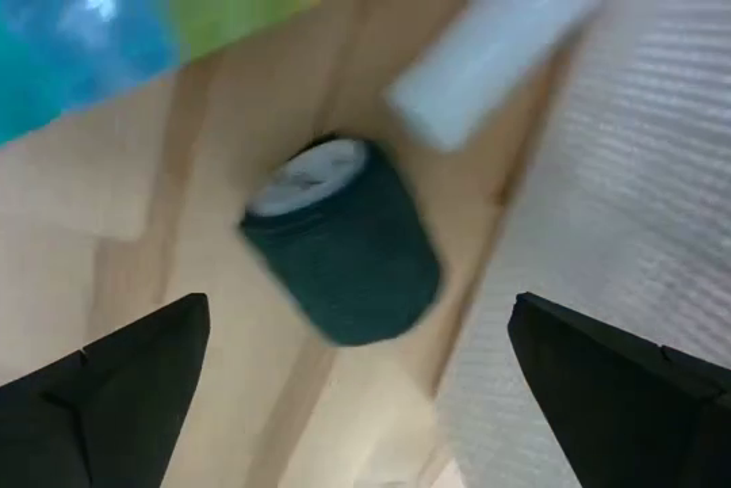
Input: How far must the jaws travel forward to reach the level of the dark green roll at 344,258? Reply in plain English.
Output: Counting only the direction the gripper points, the dark green roll at 344,258 is ahead of the jaw tips by 0.017 m.
